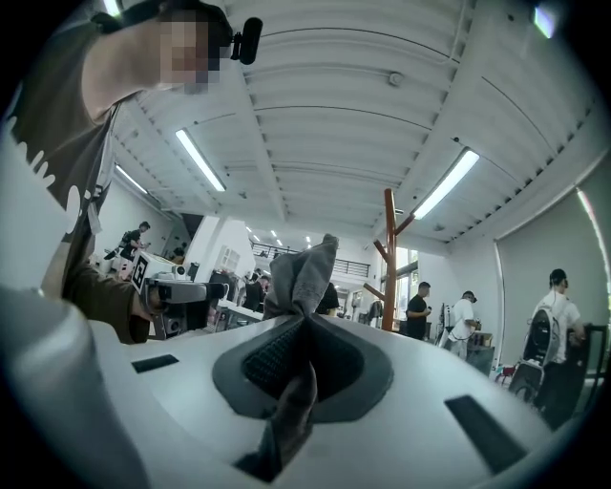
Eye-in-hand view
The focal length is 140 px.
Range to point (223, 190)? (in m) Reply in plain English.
The distance from the camera to point (223, 190) is 2.20m.
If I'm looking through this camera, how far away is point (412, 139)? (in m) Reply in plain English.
Seen from the camera, point (412, 139) lies at a depth of 1.13m.
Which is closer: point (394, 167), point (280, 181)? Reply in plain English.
Of point (394, 167) and point (280, 181), the camera is closer to point (394, 167).
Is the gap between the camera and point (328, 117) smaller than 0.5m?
no
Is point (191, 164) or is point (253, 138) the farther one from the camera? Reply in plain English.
Out of point (191, 164) and point (253, 138), the one further from the camera is point (191, 164).
